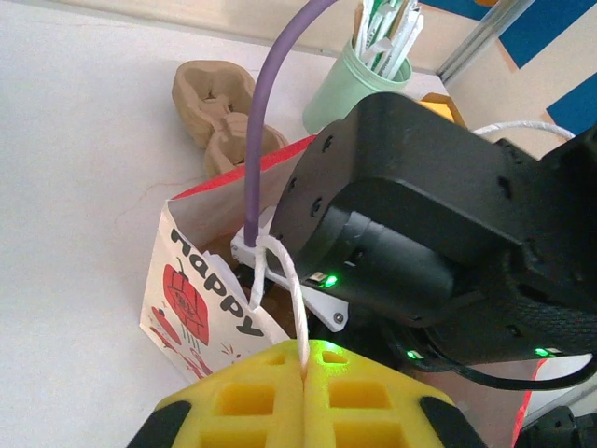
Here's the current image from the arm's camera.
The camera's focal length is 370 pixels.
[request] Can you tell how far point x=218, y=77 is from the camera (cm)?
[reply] Estimated at 48.9 cm.
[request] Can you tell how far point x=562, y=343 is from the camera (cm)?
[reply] Estimated at 11.5 cm.
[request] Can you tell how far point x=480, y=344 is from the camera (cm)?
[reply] Estimated at 13.9 cm.
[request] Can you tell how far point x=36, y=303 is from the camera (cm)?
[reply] Estimated at 34.6 cm.
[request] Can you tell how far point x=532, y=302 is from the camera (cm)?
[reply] Estimated at 10.7 cm.
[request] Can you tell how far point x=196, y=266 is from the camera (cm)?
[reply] Estimated at 17.8 cm.
